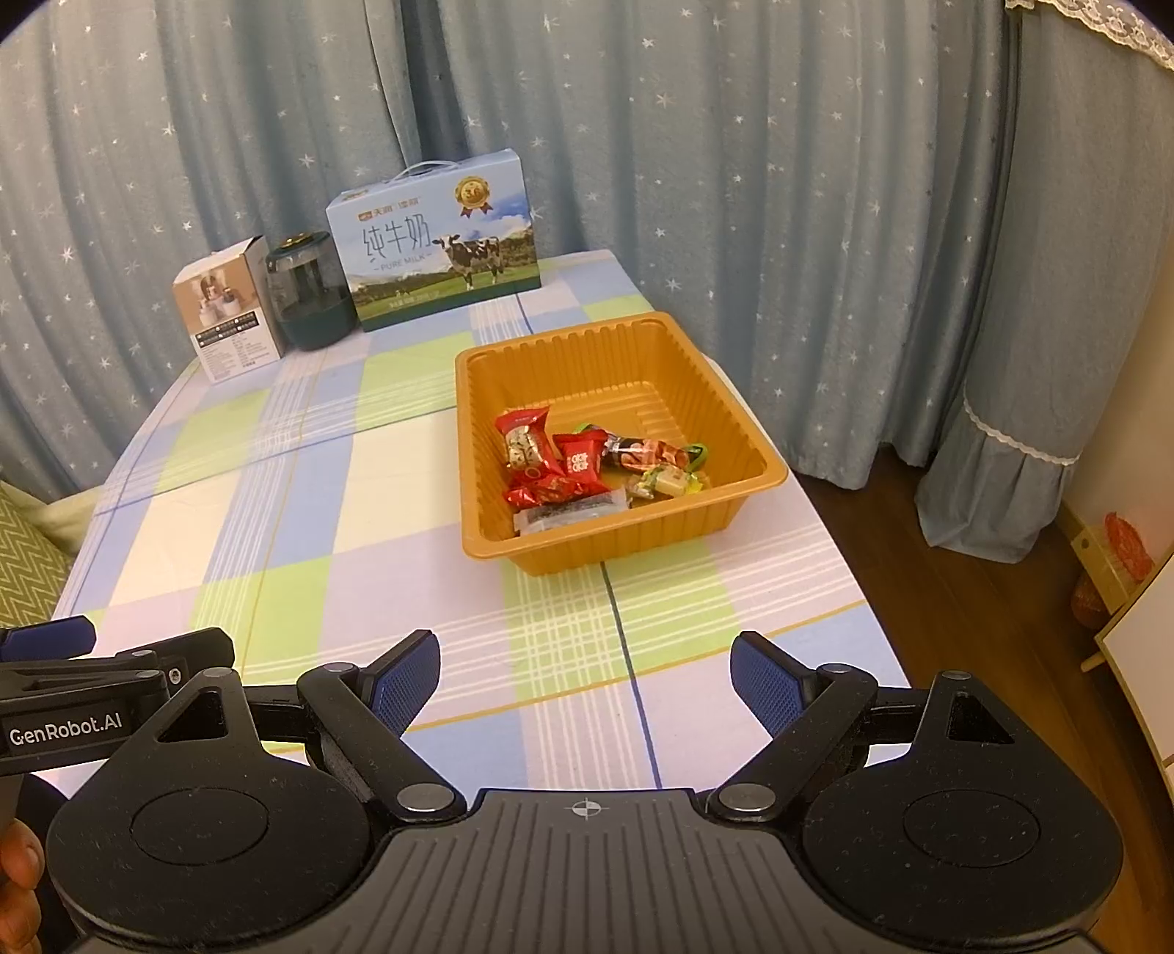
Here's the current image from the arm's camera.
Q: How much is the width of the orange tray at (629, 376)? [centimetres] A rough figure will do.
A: 22 centimetres.
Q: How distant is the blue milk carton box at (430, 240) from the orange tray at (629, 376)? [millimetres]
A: 374 millimetres.
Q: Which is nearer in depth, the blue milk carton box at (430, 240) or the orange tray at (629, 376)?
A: The orange tray.
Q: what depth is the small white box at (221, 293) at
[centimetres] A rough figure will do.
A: 63 centimetres.
